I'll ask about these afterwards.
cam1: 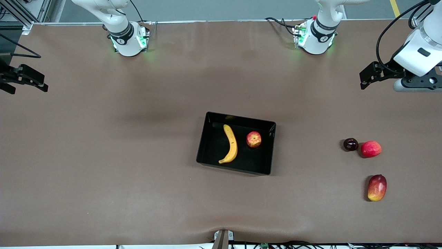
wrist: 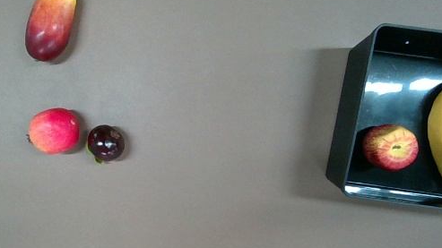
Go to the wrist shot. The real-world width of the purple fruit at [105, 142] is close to 59 mm.
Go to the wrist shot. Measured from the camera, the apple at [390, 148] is 522 mm away.
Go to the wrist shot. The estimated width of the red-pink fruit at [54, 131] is 77 mm.
